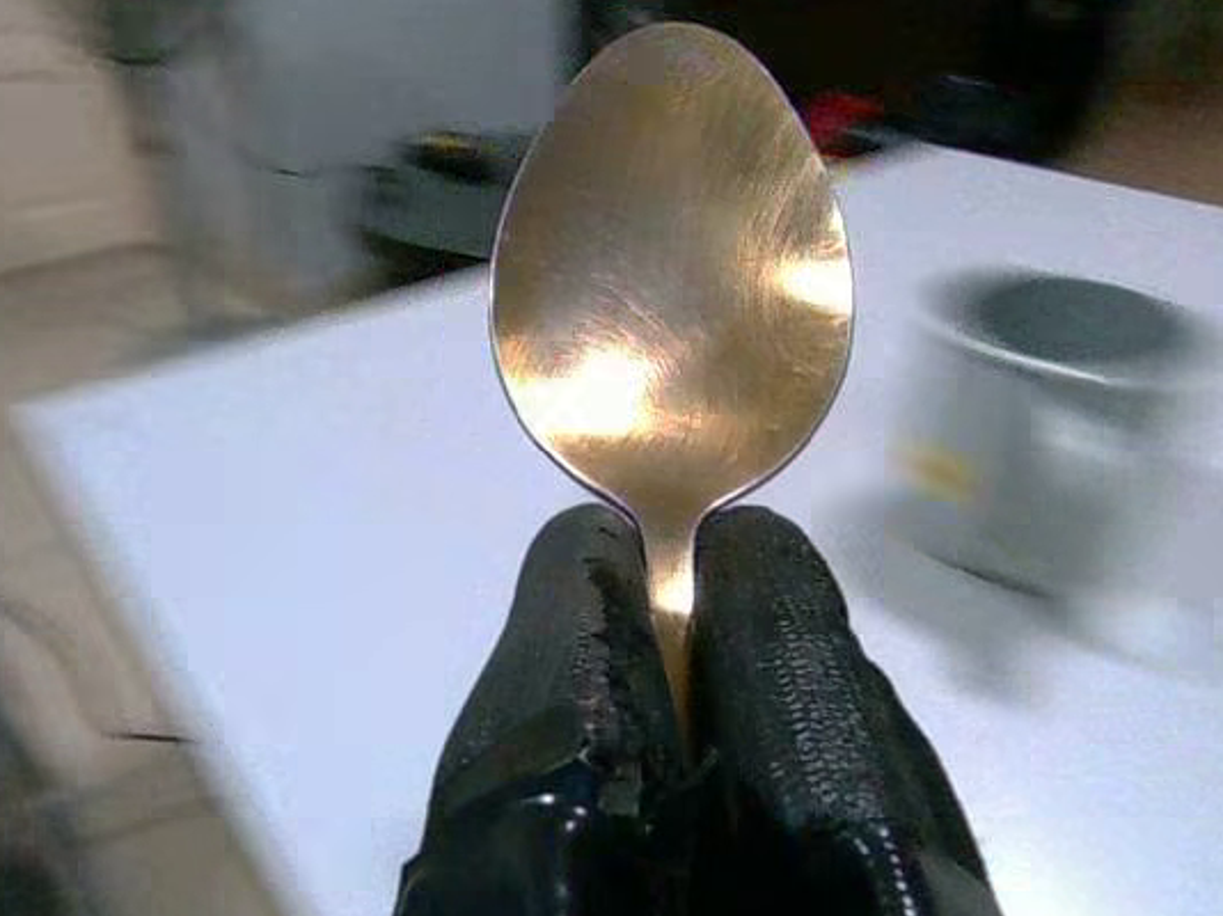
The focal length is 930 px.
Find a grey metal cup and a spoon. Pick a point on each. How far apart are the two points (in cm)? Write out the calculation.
Grey metal cup: pixel (1056, 385), depth ≈ 27.2 cm
Spoon: pixel (669, 321), depth ≈ 11.6 cm
Difference across the image ≈ 12.8 cm
Depth difference = 27.2 − 11.6 = 15.6 cm
Distance = √(difference across the image² + depth difference²) = √(12.8² + 15.6²) = 20.2 cm
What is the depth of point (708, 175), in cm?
11.8
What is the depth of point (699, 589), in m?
0.090
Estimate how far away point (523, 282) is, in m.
0.118
